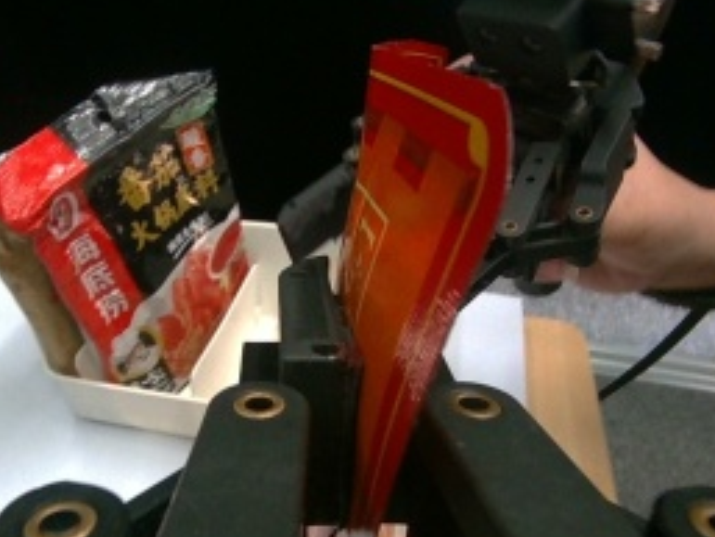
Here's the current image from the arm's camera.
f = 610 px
### Which has more distance from the camera: the surface at (529, 212) or the surface at (79, 59)?
The surface at (79, 59)

### Which has more distance from the camera: the surface at (399, 235) or the surface at (4, 132)?
The surface at (4, 132)

### Which has more distance from the camera: the surface at (351, 466) or the surface at (31, 343)?
The surface at (31, 343)

### From this vantage point, how far off is the surface at (329, 365)? Use cm. No need to be exact. Don't use digits.
Eight centimetres

### How far is it from the surface at (31, 343) over to the surface at (529, 212)? Use cm. No need to be exact. Don't use digits.
Forty-two centimetres

### Tell me how far it is between the surface at (4, 132) and the surface at (79, 59). Use cm. No need to be exact. Don't use digits.
Thirty-one centimetres

### How far apart are the surface at (329, 365) and the surface at (399, 235) in real space, point to point? Use cm. No need to be exact. Don't use digits.
Two centimetres

